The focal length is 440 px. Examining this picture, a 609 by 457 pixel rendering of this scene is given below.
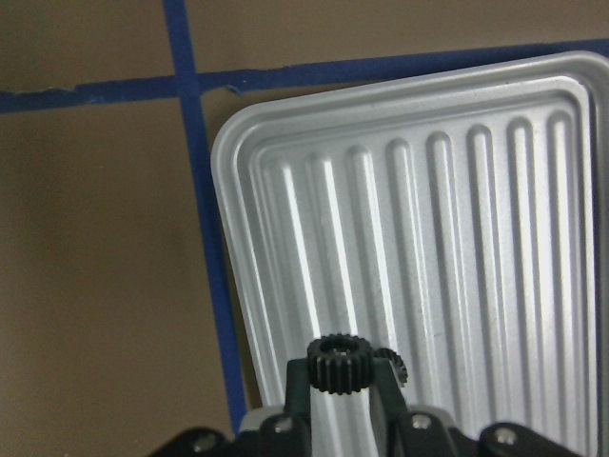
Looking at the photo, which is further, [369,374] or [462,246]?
[462,246]

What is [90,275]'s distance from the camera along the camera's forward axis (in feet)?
0.740

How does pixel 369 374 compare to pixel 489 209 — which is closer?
pixel 369 374

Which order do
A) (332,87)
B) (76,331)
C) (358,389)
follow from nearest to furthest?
(358,389), (332,87), (76,331)

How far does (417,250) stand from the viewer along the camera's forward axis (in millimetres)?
228

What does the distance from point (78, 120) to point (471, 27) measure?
19.0 cm

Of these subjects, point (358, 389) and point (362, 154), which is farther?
point (362, 154)

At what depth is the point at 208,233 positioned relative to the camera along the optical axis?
0.223 meters

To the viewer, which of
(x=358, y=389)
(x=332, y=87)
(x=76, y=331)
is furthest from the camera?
(x=76, y=331)

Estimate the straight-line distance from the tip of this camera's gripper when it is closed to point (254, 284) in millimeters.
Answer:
82

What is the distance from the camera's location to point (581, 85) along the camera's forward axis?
0.699 ft

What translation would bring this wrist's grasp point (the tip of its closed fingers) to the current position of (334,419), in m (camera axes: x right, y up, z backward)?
(0.004, -0.049, -0.086)

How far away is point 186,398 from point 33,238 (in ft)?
0.378

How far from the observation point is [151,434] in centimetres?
24.7

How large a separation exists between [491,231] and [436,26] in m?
0.105

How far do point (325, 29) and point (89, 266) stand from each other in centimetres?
16.4

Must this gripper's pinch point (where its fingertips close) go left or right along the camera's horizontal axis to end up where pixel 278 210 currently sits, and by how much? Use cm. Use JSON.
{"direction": "left", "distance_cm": 2.6}

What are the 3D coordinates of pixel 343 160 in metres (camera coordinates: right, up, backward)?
(0.018, 0.033, -0.217)

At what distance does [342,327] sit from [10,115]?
0.192 meters

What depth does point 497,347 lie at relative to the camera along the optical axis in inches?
9.53

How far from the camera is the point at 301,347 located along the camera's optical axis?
0.237 metres

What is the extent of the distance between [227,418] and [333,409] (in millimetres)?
59

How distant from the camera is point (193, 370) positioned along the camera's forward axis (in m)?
0.239

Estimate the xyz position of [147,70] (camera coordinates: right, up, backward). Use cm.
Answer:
(-7.4, 7.3, -20.5)

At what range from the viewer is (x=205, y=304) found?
0.231 metres

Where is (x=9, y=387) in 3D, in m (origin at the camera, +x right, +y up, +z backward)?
(-0.161, -0.086, -0.238)

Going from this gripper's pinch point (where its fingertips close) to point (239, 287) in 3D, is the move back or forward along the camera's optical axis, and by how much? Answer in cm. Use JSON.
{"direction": "forward", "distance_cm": 6.2}
